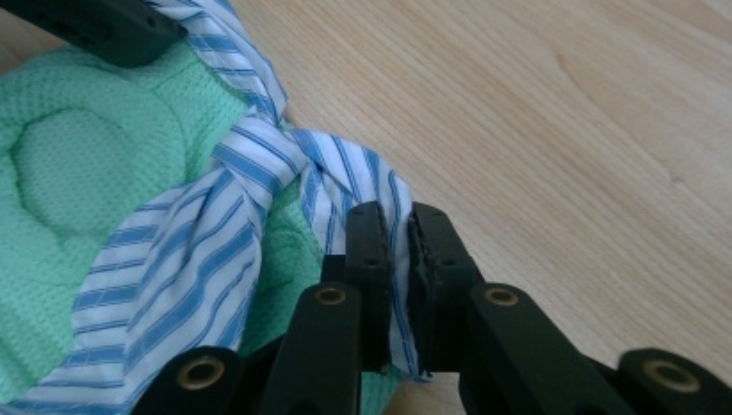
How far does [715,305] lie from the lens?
0.117 m

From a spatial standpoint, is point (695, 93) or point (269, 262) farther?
point (695, 93)

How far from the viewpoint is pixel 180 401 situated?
1.99 inches

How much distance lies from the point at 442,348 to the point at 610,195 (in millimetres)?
87

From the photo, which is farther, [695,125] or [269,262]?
[695,125]

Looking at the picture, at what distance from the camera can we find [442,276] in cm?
7.3

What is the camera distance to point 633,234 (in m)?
0.122

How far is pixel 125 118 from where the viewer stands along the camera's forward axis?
0.386 ft

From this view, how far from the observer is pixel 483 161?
0.419ft

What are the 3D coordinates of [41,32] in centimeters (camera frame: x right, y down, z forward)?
(-11.8, -6.4, 13.9)

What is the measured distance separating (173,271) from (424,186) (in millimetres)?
77

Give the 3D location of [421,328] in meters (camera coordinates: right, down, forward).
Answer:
(0.011, 0.025, 0.080)

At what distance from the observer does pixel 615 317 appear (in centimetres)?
11.6

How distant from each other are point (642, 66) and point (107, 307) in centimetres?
18.2

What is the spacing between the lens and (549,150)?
0.423 feet

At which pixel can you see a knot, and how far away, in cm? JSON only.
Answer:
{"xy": [262, 157], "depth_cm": 9.8}

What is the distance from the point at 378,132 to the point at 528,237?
0.059 meters

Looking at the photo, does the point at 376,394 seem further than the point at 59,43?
No
